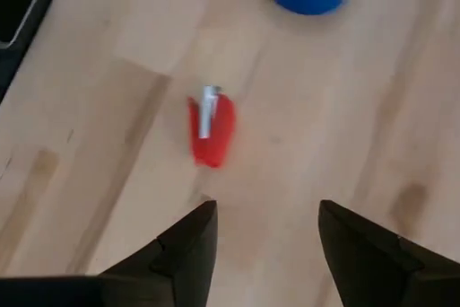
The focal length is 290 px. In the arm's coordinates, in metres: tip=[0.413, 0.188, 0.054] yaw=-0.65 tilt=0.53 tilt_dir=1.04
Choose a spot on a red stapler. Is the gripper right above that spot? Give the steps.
Red stapler: at (211, 128)
Going straight down, the gripper lands at: (270, 210)
Error right in the picture: about -0.033 m
Error up in the picture: about 0.045 m
Picture right, in the arm's axes = (cos(yaw), sin(yaw)) = (cos(-0.65), sin(-0.65)) = (0.796, -0.605)
Picture up, in the arm's axes = (-sin(yaw), cos(yaw)) = (0.605, 0.796)
Move = error right * picture right + error up * picture up = -0.033 * (0.796, -0.605) + 0.045 * (0.605, 0.796) = (0.001, 0.056) m
New position = tip + move = (0.413, 0.188) + (0.001, 0.056) = (0.414, 0.244) m
Distance to move = sqrt(0.001^2 + 0.056^2) = 0.056 m
Lined up (within 0.02 m)? 0.056 >= 0.02, so no
